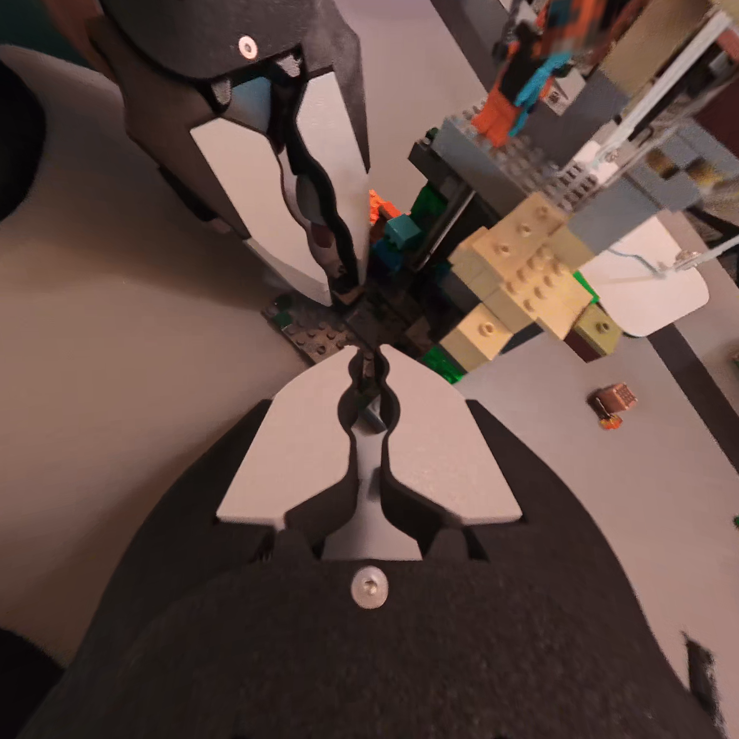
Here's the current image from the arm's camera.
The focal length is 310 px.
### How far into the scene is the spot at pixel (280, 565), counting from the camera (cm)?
Roughly 5.2 cm from the viewpoint.

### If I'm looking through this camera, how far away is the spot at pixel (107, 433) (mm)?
Depth: 139 mm.

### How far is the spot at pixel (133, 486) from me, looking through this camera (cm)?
13.6 cm or so.

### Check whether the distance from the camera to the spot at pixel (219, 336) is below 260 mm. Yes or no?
Yes

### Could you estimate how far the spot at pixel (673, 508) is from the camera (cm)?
About 21.3 cm from the camera.

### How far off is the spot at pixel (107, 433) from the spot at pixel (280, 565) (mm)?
About 135 mm.

